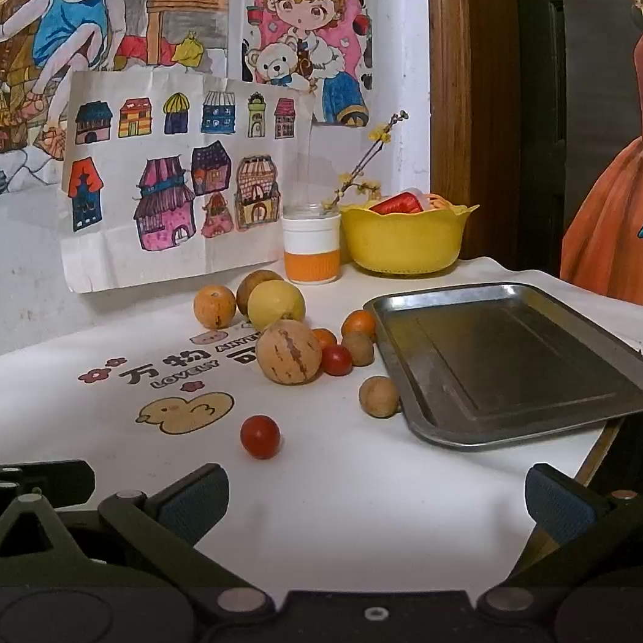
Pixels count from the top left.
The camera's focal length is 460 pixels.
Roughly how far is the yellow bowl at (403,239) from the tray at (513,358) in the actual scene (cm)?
approximately 29 cm
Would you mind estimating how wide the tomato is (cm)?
approximately 2 cm
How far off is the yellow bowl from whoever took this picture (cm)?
approximately 61 cm
